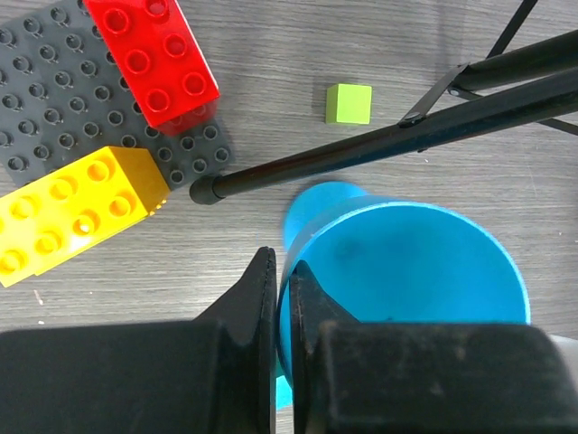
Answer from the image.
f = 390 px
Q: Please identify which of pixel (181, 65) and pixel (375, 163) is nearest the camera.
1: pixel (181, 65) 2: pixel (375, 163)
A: 1: pixel (181, 65)
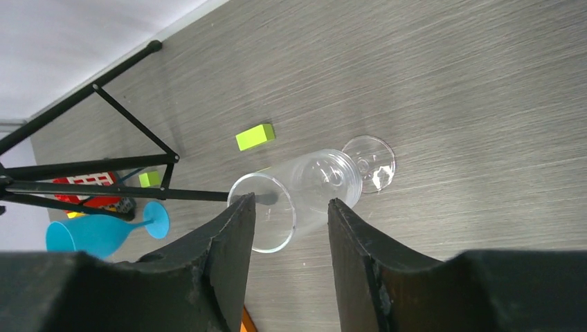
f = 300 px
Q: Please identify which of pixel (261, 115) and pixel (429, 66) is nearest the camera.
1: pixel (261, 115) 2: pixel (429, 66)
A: 2: pixel (429, 66)
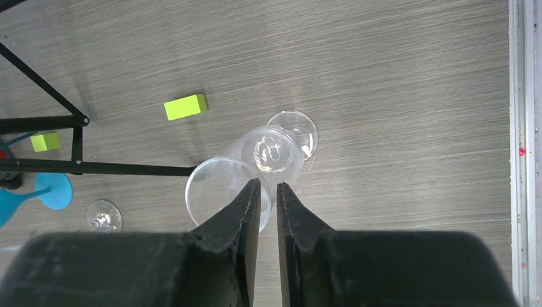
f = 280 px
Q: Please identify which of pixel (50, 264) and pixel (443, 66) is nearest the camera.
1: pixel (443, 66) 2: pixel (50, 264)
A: 2: pixel (50, 264)
